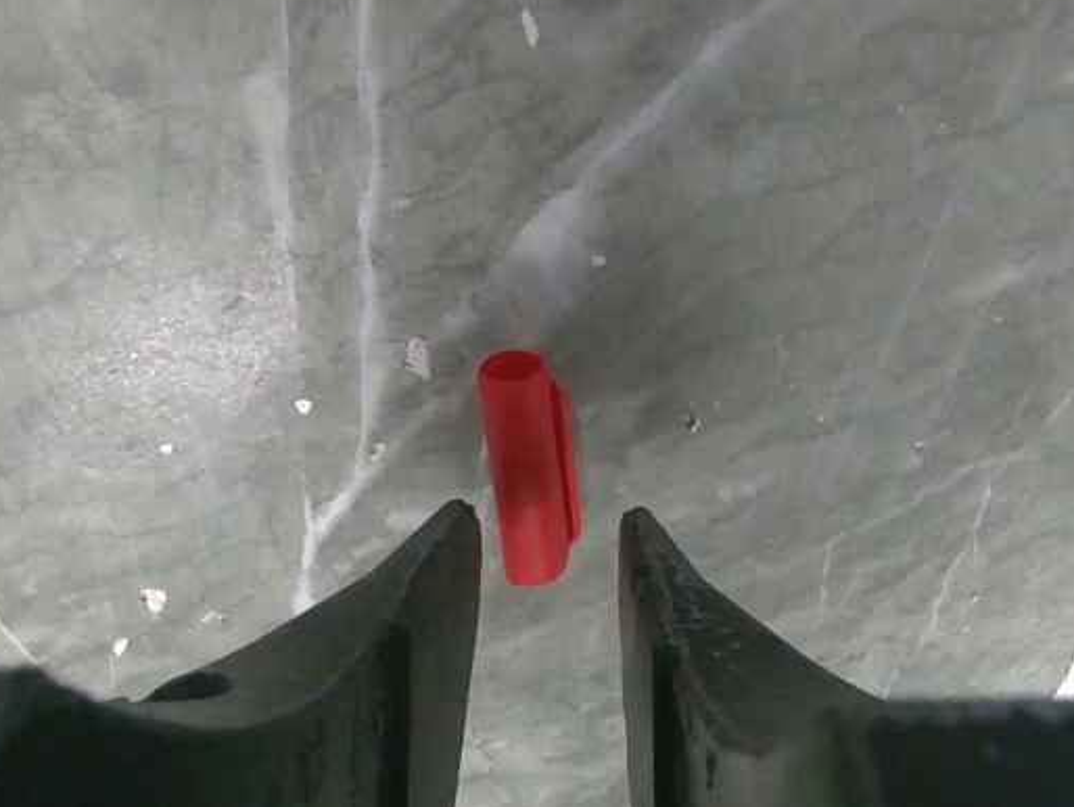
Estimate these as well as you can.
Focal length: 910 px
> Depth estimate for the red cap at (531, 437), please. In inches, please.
About 5.6 in.
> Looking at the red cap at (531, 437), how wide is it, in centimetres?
Around 1.5 cm, I'd say.
